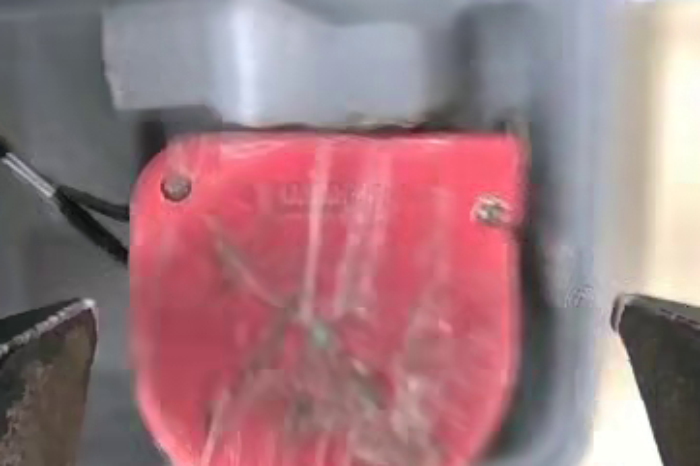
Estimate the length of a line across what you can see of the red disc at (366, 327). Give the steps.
Actual span ≈ 5.4 cm
Edges: (131, 325), (518, 329)
Apparent span = sqrt((518 - 131)^2 + (329 - 325)^2) = 387 px
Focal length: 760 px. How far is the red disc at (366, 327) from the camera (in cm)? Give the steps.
Distance from the camera = focal length * actual span / apparent span = 760 * 5.4 / 387 = 10.6 cm
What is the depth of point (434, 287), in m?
0.105
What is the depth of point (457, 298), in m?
0.105
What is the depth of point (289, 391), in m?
0.105
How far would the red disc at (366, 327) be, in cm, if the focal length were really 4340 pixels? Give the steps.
Distance from the camera = focal length * actual span / apparent span = 4340 * 5.4 / 387 = 60.6 cm
